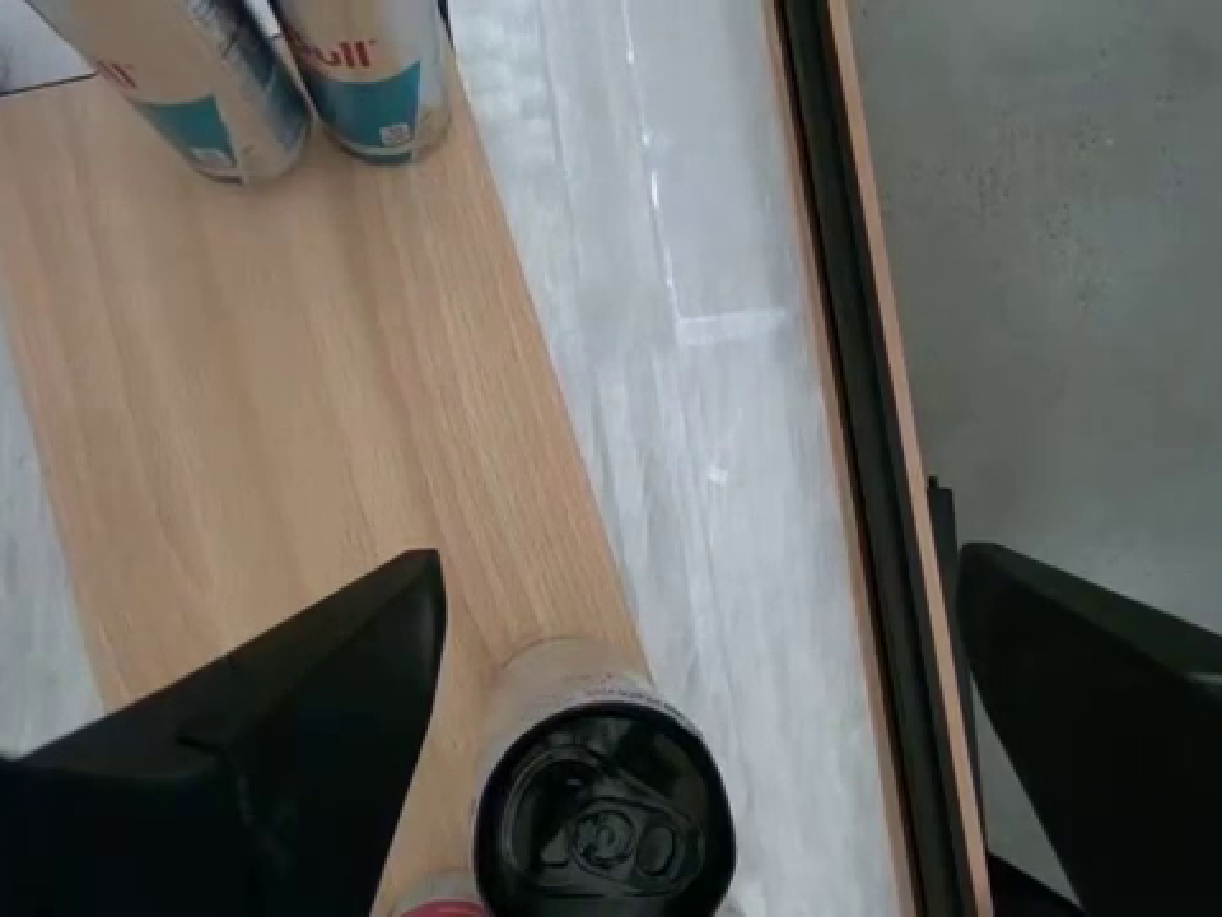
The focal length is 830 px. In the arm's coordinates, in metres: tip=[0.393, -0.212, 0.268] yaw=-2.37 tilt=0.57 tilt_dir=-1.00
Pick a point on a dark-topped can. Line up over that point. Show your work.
Dark-topped can: at (599, 816)
Going straight down, the gripper lands at: (572, 616)
Error right in the picture ≈ -0.006 m (as if seen from straight overhead; perspective puts the point's pixel right of the landing spot)
Error up in the picture ≈ -0.040 m
Picture right, in the arm's axes = (cos(yaw), sin(yaw)) = (cos(-2.37), sin(-2.37)) = (-0.717, -0.697)
Picture up, in the arm's axes = (-sin(yaw), cos(yaw)) = (0.697, -0.717)
Move = error right × picture right + error up × picture up = -0.006 × (-0.717, -0.697) + (-0.040) × (0.697, -0.717) = (-0.024, 0.033) m
Target = tip + move = (0.393, -0.212) + (-0.024, 0.033) = (0.369, -0.179) m
Length of the move = √((-0.024)² + 0.033²) = 0.041 m
Already lined up (within 0.02 m)? 0.041 ≥ 0.02, so no
